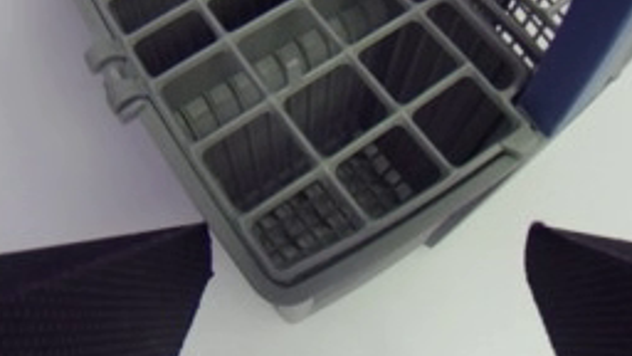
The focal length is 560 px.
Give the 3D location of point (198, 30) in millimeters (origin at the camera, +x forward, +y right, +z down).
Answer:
(131, -29, -35)

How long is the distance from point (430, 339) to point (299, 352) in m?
0.051

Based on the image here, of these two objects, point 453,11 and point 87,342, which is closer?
point 87,342

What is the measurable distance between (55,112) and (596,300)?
233mm

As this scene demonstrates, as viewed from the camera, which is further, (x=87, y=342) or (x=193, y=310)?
(x=193, y=310)

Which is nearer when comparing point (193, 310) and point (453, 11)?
point (193, 310)

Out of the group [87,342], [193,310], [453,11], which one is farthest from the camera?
[453,11]

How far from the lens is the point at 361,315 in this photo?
0.215m

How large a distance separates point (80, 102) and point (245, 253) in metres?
0.165

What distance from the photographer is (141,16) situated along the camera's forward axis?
0.434 ft

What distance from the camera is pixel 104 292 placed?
0.071 meters

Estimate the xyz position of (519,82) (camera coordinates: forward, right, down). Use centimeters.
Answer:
(13.0, 5.0, -2.3)

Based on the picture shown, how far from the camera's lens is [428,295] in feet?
0.716

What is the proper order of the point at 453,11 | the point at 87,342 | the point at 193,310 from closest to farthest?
the point at 87,342
the point at 193,310
the point at 453,11

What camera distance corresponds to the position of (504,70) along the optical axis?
0.131m

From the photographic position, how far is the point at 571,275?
8.7cm

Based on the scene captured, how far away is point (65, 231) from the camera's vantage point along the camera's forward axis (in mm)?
221

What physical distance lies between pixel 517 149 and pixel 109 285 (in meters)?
0.096

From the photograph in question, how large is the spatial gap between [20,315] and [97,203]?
0.183m

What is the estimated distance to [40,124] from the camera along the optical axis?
0.236 m

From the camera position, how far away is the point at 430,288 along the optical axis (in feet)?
0.719

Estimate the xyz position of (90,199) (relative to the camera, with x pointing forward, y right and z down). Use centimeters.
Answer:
(22.6, -9.6, 1.1)

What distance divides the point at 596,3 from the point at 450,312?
0.149 metres
